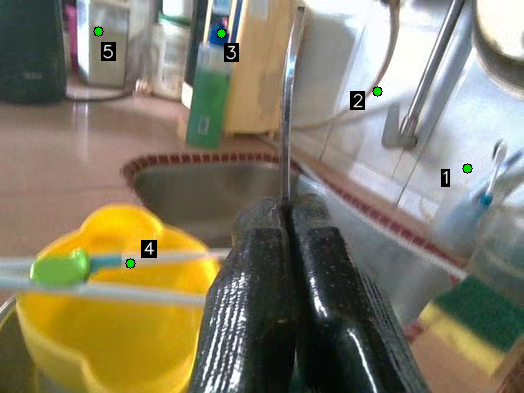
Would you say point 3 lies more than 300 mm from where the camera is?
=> Yes
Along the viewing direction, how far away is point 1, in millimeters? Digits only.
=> 494
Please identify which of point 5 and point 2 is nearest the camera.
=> point 2
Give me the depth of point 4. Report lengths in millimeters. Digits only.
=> 196
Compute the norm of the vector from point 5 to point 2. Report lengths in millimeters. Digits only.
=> 645
